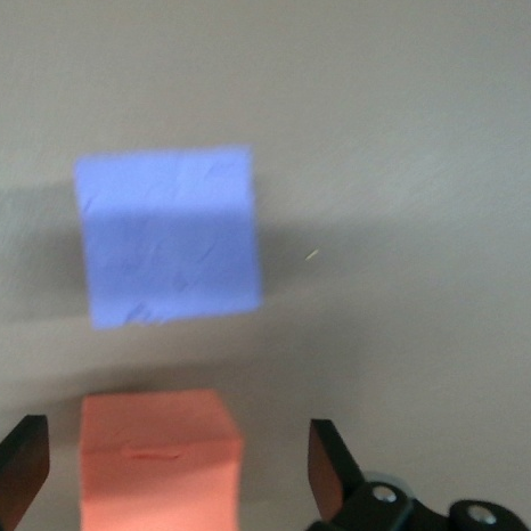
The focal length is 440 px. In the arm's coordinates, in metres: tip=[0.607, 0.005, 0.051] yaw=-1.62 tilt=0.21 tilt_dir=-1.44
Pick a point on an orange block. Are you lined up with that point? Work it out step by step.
Orange block: pixel (162, 462)
Where the gripper would land: (177, 437)
Offset right in the image ≈ -0.007 m
Offset up in the image ≈ -0.006 m
Image right, in the arm's axes = (cos(yaw), sin(yaw)) = (cos(-1.62), sin(-1.62)) = (-0.049, -0.999)
Image up, in the arm's axes = (-sin(yaw), cos(yaw)) = (0.999, -0.049)
Move = offset right · image right + offset up · image up = -0.007 · (-0.049, -0.999) + (-0.006) · (0.999, -0.049) = (-0.006, 0.007) m
Goal = tip + move = (0.607, 0.005) + (-0.006, 0.007) = (0.601, 0.012) m
Length of the move = √((-0.006)² + 0.007²) = 0.009 m
Lined up (within 0.02 m)? 0.009 < 0.02, so yes
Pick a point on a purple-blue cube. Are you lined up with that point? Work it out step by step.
Purple-blue cube: pixel (170, 236)
Where the gripper would land: (177, 437)
Offset right in the image ≈ -0.002 m
Offset up in the image ≈ 0.077 m
Image right, in the arm's axes = (cos(yaw), sin(yaw)) = (cos(-1.62), sin(-1.62)) = (-0.049, -0.999)
Image up, in the arm's axes = (-sin(yaw), cos(yaw)) = (0.999, -0.049)
Move = offset right · image right + offset up · image up = -0.002 · (-0.049, -0.999) + 0.077 · (0.999, -0.049) = (0.077, -0.002) m
Goal = tip + move = (0.607, 0.005) + (0.077, -0.002) = (0.684, 0.003) m
Length of the move = √(0.077² + (-0.002)²) = 0.077 m
Lined up (within 0.02 m)? 0.077 ≥ 0.02, so no
